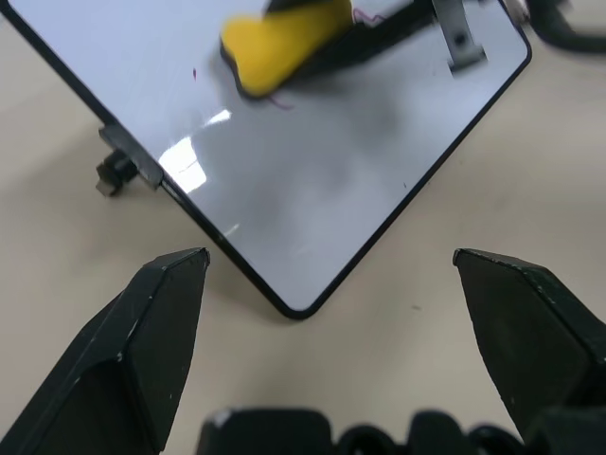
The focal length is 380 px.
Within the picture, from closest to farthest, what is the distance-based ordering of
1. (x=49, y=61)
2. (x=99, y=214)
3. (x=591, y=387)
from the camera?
(x=591, y=387), (x=49, y=61), (x=99, y=214)

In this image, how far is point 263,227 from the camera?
0.521 feet

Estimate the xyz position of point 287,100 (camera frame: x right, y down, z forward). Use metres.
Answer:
(-0.007, -0.059, 0.173)

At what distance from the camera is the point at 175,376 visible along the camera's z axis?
75mm

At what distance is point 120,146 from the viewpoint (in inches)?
5.37

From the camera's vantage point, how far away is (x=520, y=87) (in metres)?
0.251

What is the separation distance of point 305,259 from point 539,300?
0.340 feet

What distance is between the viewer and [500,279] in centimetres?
8.4

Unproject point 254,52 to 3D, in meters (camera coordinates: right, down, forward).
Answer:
(-0.021, -0.075, 0.159)

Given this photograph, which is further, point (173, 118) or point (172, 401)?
point (173, 118)

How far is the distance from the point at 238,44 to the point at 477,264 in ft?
0.430

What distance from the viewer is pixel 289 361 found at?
16.2cm

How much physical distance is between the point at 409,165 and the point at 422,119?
0.101 feet

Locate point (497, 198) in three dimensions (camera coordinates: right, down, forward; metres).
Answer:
(0.109, -0.017, 0.208)

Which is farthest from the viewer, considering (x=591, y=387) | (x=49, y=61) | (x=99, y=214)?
(x=99, y=214)

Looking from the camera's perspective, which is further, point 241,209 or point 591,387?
point 241,209

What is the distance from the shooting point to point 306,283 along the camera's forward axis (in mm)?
162

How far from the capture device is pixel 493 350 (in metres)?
0.085

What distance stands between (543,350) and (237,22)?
0.164 m

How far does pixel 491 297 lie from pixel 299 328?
0.101 m

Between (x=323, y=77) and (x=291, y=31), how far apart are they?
2.8 centimetres

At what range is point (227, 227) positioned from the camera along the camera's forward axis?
15.2cm
